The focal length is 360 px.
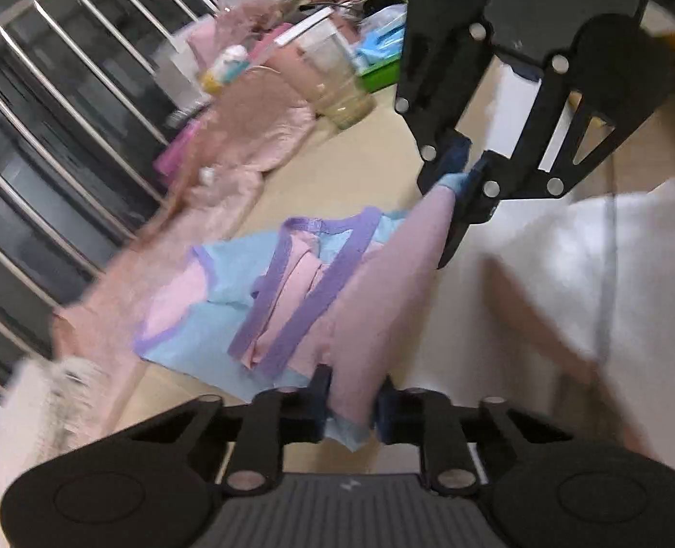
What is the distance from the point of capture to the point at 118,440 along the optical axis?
6.3cm

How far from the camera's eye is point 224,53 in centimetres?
56.5

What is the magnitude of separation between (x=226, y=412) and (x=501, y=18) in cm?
17.5

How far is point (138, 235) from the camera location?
2.590ft

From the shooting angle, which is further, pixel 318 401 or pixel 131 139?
pixel 131 139

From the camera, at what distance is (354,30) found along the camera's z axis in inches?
23.72

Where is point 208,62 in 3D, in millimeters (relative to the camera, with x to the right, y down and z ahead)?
(-297, -482, 682)

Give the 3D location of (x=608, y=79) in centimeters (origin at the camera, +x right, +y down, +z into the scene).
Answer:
(9.9, -7.4, 9.1)

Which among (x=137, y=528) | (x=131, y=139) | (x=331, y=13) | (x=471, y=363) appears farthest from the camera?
(x=131, y=139)

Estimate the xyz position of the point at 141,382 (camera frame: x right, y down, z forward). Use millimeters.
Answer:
(-207, 112, 328)

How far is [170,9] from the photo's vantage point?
2.822 ft

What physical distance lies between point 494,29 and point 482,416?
5.72 inches

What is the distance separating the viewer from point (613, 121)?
9.4cm

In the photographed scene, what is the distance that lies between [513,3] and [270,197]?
13.66 inches

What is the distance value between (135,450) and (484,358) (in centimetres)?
15.7

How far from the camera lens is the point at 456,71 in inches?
5.09

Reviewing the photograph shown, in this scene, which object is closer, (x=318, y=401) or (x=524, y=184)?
(x=318, y=401)

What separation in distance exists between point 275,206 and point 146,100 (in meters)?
0.785

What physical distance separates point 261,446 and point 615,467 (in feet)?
0.246

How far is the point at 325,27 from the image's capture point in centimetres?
47.5

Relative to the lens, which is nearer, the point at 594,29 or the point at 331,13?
the point at 594,29

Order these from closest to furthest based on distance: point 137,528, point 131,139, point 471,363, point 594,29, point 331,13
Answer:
point 137,528 < point 594,29 < point 471,363 < point 331,13 < point 131,139

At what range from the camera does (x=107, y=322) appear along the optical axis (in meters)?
0.634
